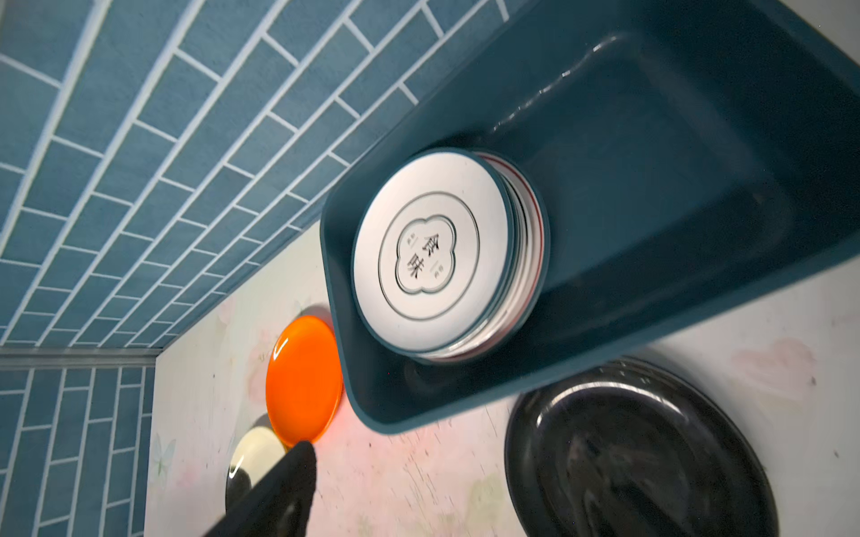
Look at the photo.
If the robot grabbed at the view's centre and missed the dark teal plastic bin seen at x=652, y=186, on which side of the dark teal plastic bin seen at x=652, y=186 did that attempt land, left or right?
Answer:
left
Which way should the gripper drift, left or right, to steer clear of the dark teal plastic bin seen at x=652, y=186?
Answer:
left
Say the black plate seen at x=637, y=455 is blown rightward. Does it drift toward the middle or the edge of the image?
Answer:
the edge
